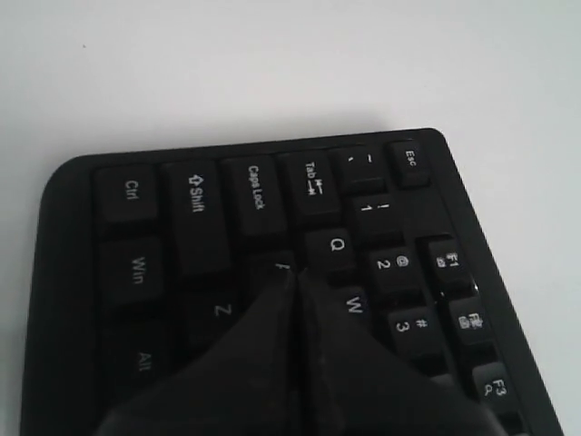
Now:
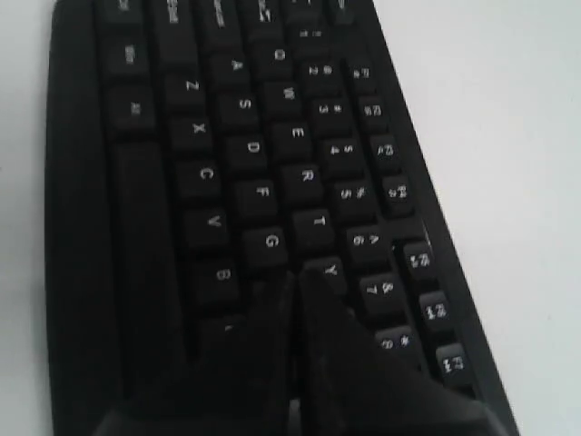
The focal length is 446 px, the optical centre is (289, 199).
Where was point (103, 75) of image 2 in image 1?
[101, 309]
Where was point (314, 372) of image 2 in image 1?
on the gripper
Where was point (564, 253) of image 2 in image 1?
out of view
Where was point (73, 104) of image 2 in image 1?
[59, 359]
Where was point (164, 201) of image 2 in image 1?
out of view
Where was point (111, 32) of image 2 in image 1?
[115, 239]
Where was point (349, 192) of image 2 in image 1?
out of view
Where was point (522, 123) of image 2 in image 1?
out of view
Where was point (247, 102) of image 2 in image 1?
hidden
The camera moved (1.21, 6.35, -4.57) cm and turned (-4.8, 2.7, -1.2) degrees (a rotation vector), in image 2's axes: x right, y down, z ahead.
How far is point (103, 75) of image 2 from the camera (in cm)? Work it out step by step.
Match in image 1: (101, 309)
Lens distortion: small
Without the rotation = (101, 309) rotated by (4.8, -2.7, 1.2) degrees = (77, 268)
Shift in y = 268 - 75 = 193 px
Pixels from centre = 268 - 199 = 69 px
Depth = (focal length * move down - pixels from centre * move ahead) / shift = (446 * 6.35 - 69 * (-4.57)) / 193 = (2832.1 - (-315.33)) / 193 = 3147.43 / 193 = 16.3 cm
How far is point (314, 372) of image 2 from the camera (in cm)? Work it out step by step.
Match in image 1: it moves with the camera, so can't triangulate
Depth by eye: about 6.9 cm
